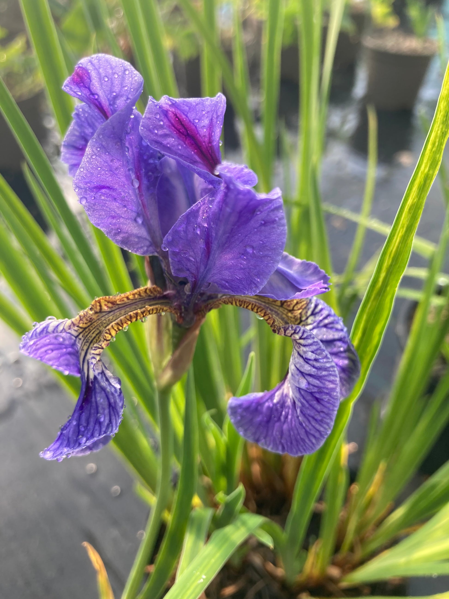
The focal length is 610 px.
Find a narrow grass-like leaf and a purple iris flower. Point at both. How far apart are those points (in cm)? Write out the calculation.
Narrow grass-like leaf: at (365, 209), depth ~ 23.8 cm
Purple iris flower: at (194, 258), depth ~ 13.3 cm
Gap in the image plane ~ 6.7 cm
Depth gap = 23.8 - 13.3 = 10.5 cm
Distance = sqrt(gap in the image plane**2 + depth gap**2) = sqrt(6.7**2 + 10.5**2) = 12.5 cm
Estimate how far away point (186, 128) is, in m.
0.131
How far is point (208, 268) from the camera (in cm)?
13.5
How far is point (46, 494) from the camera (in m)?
0.299
